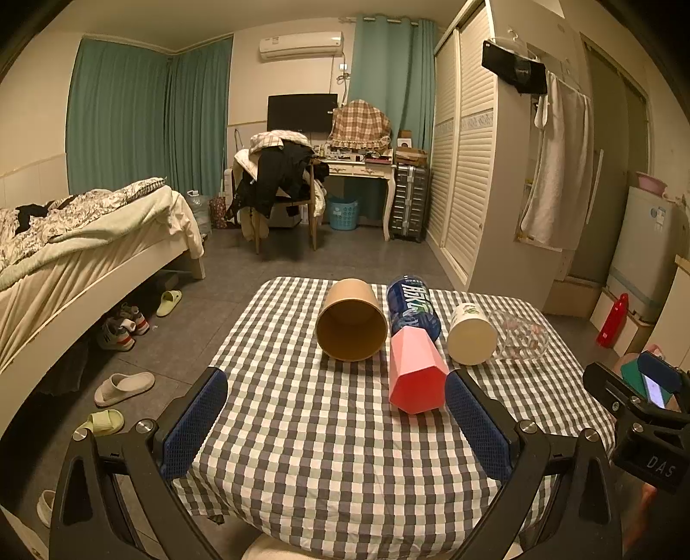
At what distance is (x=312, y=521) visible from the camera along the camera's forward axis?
0.513ft

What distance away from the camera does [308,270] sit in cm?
177.6

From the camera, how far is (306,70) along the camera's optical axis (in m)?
2.03

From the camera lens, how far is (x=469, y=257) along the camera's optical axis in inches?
56.31

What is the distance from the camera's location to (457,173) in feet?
5.52

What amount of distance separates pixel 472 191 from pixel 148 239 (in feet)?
6.05

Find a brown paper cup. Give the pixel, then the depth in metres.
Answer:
(350, 325), 0.377 metres

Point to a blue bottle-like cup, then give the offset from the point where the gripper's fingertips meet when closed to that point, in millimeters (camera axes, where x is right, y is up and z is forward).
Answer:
[412,306], offset (98, 21, 201)

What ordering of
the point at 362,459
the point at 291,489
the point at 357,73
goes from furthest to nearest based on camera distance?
the point at 357,73, the point at 362,459, the point at 291,489

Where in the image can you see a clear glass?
(519, 336)

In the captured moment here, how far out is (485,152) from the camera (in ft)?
3.87

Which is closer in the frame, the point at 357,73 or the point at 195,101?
the point at 357,73

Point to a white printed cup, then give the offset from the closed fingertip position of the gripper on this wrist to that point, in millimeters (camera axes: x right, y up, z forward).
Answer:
[471, 334], offset (175, -16, 178)

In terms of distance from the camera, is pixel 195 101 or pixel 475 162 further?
pixel 195 101

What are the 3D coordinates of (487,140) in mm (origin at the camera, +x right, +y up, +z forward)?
(872, 888, 1146)

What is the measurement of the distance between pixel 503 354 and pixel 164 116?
13.043 feet

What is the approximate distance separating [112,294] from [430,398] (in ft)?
4.03

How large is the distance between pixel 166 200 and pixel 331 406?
1.31 metres

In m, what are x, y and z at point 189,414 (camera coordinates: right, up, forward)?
(-0.049, -0.040, 0.072)

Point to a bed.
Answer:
[77, 241]

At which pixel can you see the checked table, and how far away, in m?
[327, 435], 0.233 m

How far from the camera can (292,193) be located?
1545 mm

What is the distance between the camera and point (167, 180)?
2.78 m
